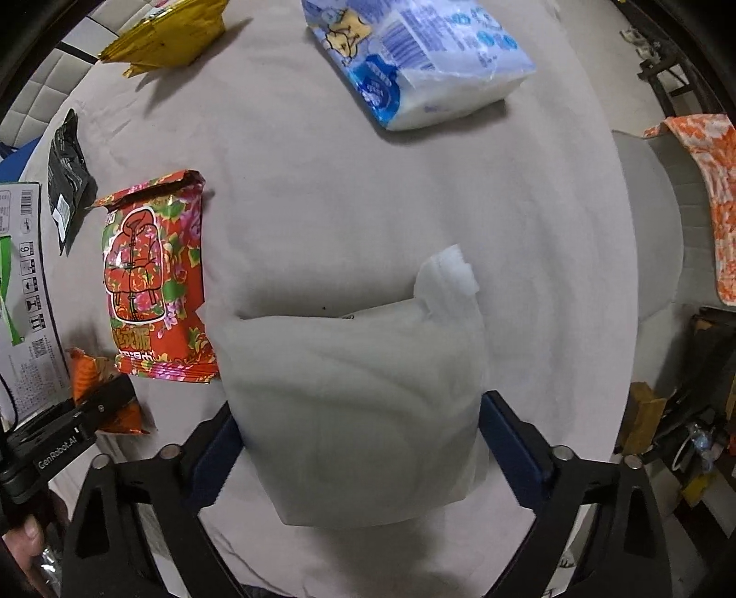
How far from pixel [192, 446] is pixel [596, 194], in centimeters? A rough figure will do. Digits only. -> 18
Measure how far pixel [278, 546] and pixel [551, 416] are from each other. Measure in centimeters. A rough figure will do. Digits only. -> 16
Does pixel [256, 535] sit beyond the 20 cm mark from the camera? (yes/no) -> No.
What's the depth to pixel [551, 416], in centimeters? A rough figure will do. Digits only. -> 11
Estimate how far from the lens pixel [278, 546] is. Measure in centimeters. A rough figure will do. Digits only. -> 11
Estimate the distance between the camera and pixel [587, 434]. Measure in centimeters. A rough figure will do. Digits only. -> 11
10 cm — is pixel [192, 446] closer than that to the camera? (yes/no) -> Yes.
Camera distance of pixel [596, 194], in centimeters? A rough figure will do. Digits only. -> 9
